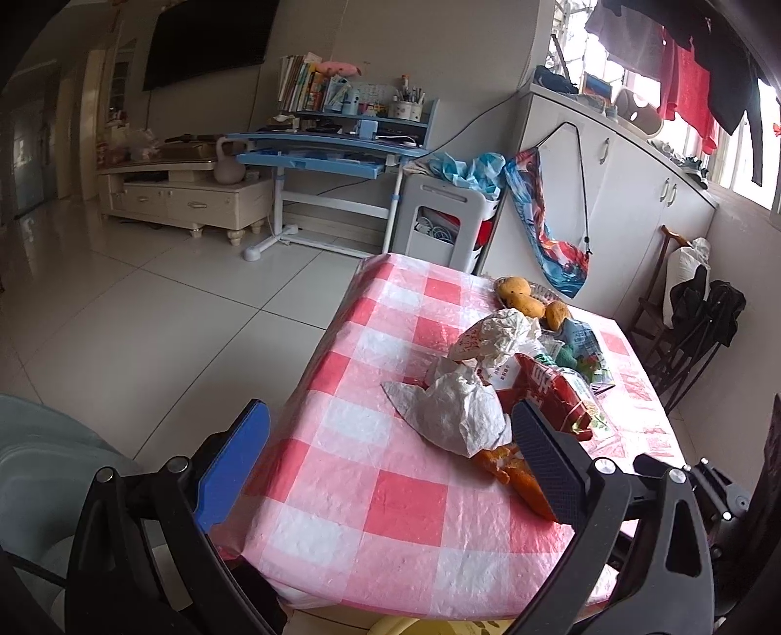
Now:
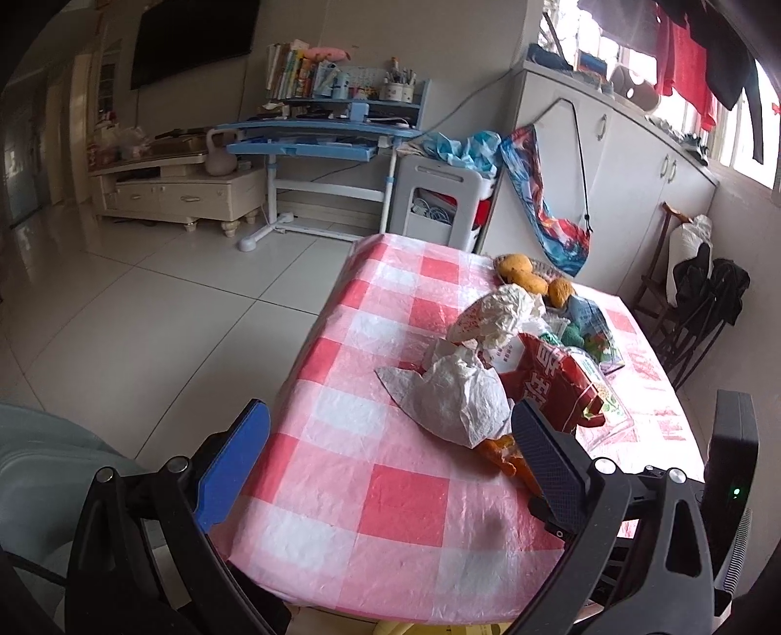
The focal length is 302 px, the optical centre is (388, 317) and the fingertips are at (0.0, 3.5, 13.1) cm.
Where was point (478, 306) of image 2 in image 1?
[479, 328]
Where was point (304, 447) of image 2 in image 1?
[315, 452]
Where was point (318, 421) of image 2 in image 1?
[328, 429]
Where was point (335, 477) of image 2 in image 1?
[344, 480]
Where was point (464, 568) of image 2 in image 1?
[461, 567]
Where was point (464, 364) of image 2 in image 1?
[465, 381]
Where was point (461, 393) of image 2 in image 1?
[461, 407]
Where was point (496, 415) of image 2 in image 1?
[493, 428]
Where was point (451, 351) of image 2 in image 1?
[452, 369]
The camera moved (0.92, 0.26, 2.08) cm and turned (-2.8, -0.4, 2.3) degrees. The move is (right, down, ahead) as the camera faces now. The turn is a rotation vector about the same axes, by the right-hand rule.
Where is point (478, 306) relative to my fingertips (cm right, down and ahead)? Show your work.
Same point in image 1: (479, 328)
Lens distortion: small
With the camera's turn undone = (479, 328) rotated by (2.8, 0.4, -2.3) degrees = (481, 310)
Shift in y = 310 - 306 = 4 px, too small to triangulate
Depth by eye ~ 25.8 cm
Right of the camera ~ 8.0 cm
Down from the camera ~ -0.9 cm
Offset = (right, down, depth) - fingertips = (8.0, -0.9, 25.8) - (0.0, 3.5, 13.1) = (8.0, -4.4, 12.7) cm
Would closing now pinch that exact spot? no
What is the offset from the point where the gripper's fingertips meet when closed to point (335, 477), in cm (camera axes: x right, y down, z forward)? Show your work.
Same point in image 1: (344, 480)
Lens distortion: too large to triangulate
Depth by eye ~ 18.3 cm
Right of the camera ~ -3.6 cm
Down from the camera ~ 10.9 cm
Offset = (right, down, depth) - fingertips = (-3.6, 10.9, 18.3) - (0.0, 3.5, 13.1) = (-3.6, 7.4, 5.2) cm
Would closing now pinch that exact spot? no
